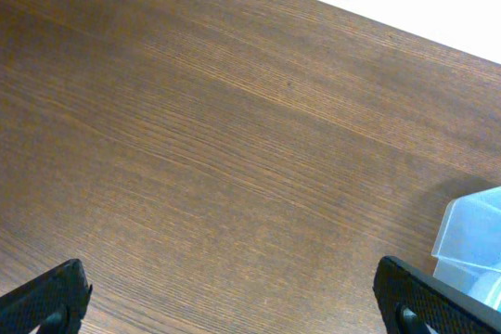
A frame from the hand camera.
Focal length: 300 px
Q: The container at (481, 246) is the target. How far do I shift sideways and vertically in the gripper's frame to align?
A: Right by 25.3 cm, down by 13.4 cm
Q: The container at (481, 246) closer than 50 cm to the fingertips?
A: Yep
